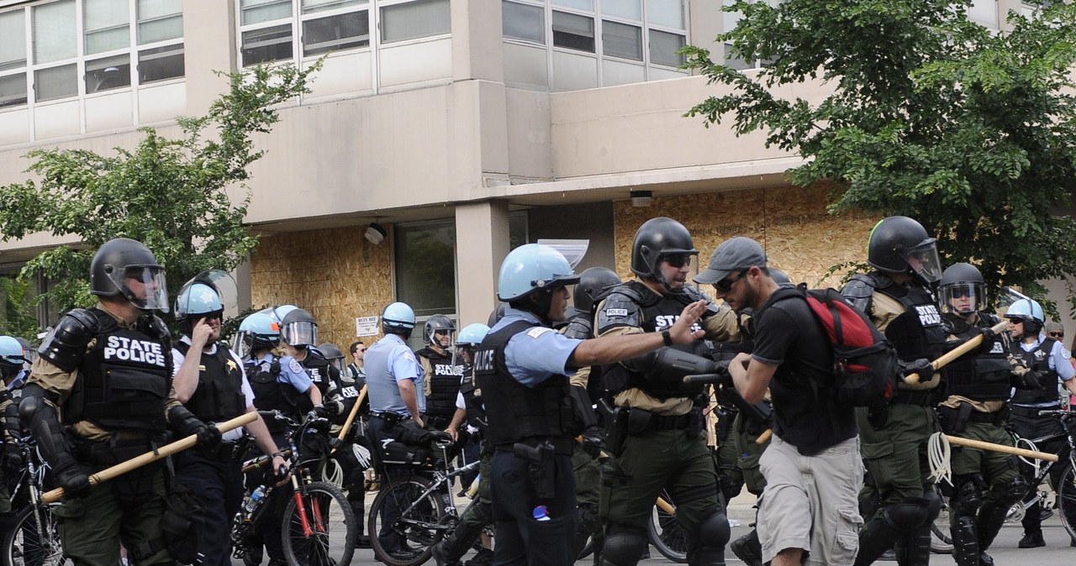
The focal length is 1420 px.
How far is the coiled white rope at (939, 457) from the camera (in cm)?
816.4
